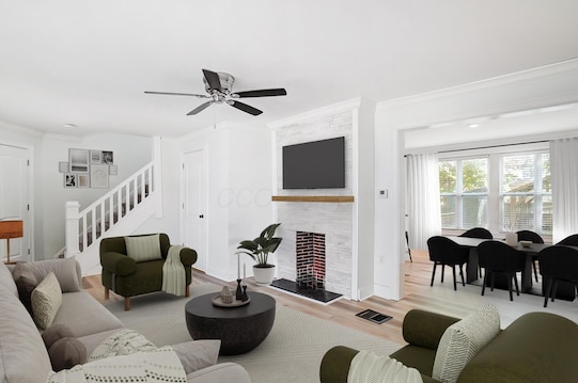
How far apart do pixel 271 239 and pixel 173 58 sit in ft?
9.40

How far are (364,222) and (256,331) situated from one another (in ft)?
7.15

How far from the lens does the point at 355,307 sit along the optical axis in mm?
4005

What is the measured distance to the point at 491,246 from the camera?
14.3ft

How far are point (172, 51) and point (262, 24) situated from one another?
2.80ft

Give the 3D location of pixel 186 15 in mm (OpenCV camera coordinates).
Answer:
(-666, -1141, 2189)

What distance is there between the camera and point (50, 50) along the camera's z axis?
2.68 meters

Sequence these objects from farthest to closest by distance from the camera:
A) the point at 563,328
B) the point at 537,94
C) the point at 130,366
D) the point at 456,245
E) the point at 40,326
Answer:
the point at 456,245 > the point at 537,94 > the point at 40,326 > the point at 563,328 > the point at 130,366

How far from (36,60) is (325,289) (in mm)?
4100

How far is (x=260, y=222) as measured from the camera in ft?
18.7

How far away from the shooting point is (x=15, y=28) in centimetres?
235

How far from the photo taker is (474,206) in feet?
24.5

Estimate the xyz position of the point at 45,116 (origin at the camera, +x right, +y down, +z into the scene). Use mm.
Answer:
(-3567, -1093, 4888)

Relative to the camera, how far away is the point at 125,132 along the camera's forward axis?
5952 millimetres

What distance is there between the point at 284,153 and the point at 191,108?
1.53 metres

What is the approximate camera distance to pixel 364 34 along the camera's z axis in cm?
249

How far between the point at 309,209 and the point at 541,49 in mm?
3143

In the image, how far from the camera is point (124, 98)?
156 inches

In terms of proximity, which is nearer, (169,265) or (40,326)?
(40,326)

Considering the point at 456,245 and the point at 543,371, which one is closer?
the point at 543,371

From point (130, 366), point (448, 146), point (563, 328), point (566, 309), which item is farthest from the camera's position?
point (448, 146)

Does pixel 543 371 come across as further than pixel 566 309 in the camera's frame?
No

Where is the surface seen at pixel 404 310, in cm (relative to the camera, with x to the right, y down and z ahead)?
(133, 138, 388)
